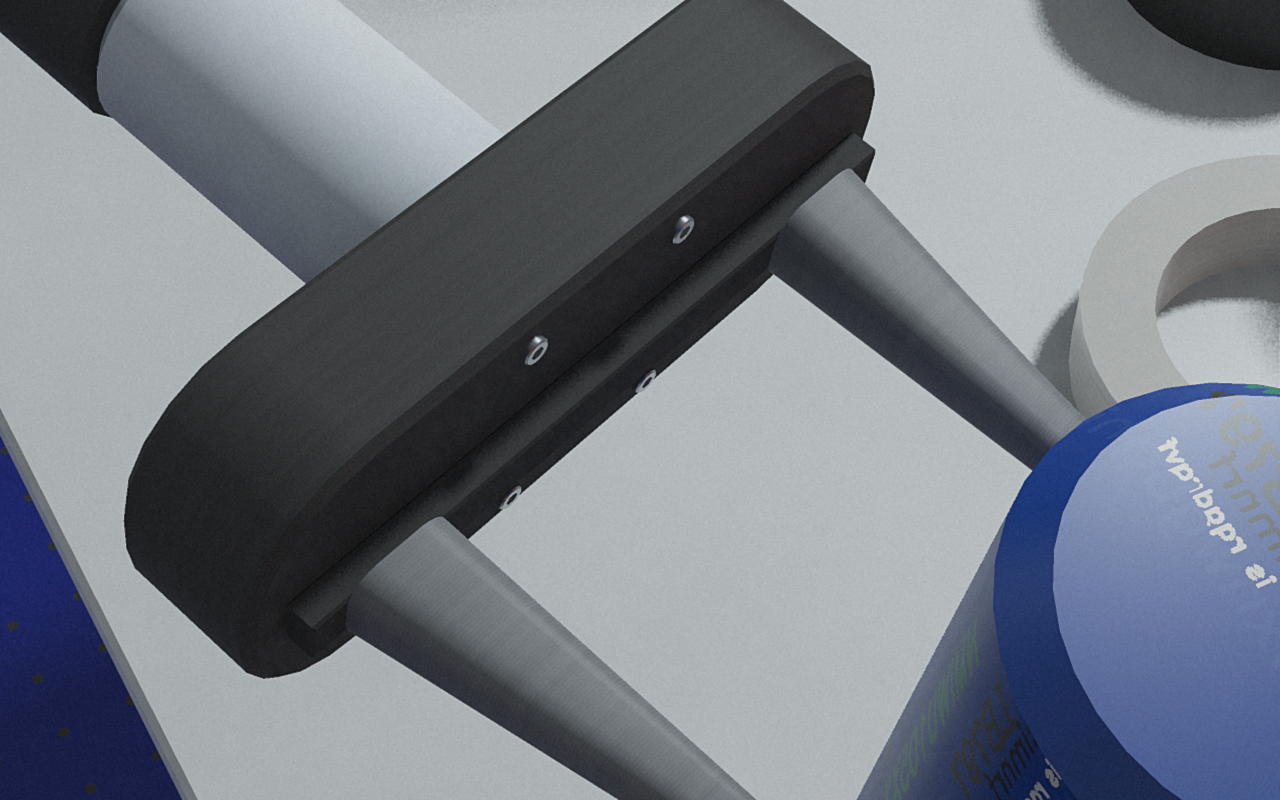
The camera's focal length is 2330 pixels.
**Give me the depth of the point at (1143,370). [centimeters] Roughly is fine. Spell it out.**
fifty-eight centimetres

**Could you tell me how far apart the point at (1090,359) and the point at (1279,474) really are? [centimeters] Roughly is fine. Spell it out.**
twenty-nine centimetres

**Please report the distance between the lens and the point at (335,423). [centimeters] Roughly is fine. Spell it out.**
thirty-three centimetres

